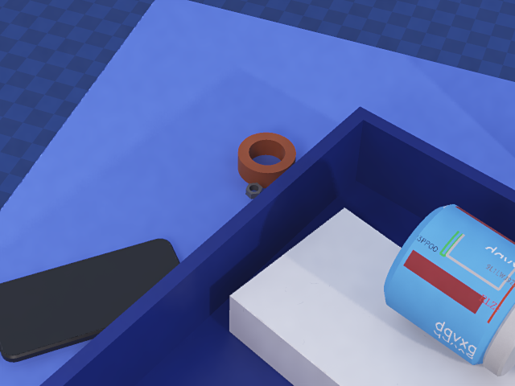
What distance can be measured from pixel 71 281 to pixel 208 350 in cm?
12.6

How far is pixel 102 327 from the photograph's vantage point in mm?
829

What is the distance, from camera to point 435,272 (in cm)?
72.2

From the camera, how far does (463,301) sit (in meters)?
0.713

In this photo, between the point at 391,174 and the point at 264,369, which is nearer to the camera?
the point at 264,369

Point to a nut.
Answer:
(253, 187)

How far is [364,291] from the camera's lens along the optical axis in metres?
0.808

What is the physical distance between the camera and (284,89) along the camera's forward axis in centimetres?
103.6

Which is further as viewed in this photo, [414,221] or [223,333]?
[414,221]

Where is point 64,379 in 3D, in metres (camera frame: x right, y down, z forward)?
(-0.127, 0.123, 0.717)

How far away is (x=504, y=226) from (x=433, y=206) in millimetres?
67

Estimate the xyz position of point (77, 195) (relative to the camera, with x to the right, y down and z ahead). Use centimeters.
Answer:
(-15.5, 0.2, 93.4)

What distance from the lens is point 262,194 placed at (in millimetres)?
838

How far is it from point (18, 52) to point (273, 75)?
4.369 ft

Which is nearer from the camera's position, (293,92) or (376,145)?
(376,145)

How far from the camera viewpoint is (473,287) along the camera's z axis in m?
0.711

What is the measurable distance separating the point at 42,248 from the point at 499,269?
0.380m

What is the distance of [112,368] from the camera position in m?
0.758
